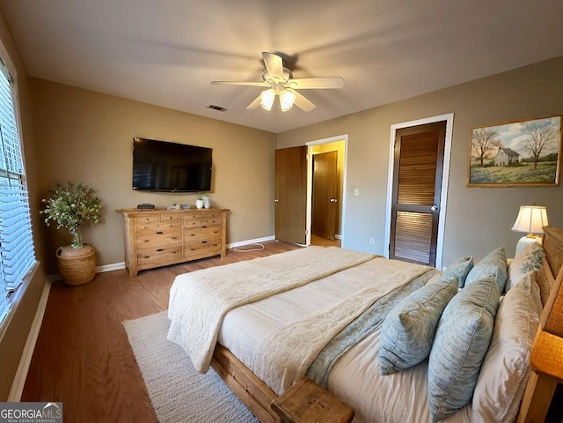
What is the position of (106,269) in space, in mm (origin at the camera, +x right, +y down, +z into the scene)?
(-2562, 841, 3361)

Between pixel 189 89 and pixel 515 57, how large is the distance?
365 cm

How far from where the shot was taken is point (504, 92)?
259 cm

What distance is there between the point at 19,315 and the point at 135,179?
235 centimetres

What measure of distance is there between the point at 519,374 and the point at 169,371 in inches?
71.3

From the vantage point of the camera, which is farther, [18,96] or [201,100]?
[201,100]

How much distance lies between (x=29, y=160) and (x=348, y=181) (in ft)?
13.8

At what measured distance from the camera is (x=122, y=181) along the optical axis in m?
3.45

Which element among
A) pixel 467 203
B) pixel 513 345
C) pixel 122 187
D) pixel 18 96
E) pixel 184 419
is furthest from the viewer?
pixel 122 187

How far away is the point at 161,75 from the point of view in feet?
8.88

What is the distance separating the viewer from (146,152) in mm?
3537

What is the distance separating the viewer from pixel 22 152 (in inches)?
85.8

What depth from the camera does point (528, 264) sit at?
1256mm

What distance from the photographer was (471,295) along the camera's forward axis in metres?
0.94

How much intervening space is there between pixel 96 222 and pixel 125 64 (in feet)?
6.79

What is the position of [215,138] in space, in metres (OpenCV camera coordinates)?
(-1.25, -1.38, 4.39)

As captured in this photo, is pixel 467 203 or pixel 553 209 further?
pixel 467 203

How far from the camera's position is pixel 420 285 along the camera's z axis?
1.66 metres

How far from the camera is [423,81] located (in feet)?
9.22

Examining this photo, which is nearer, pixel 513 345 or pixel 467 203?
pixel 513 345

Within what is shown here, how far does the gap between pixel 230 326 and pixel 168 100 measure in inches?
137

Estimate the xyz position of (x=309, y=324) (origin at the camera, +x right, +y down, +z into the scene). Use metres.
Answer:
(0.14, 0.56, 1.15)

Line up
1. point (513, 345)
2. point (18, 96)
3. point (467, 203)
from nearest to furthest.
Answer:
point (513, 345) < point (18, 96) < point (467, 203)
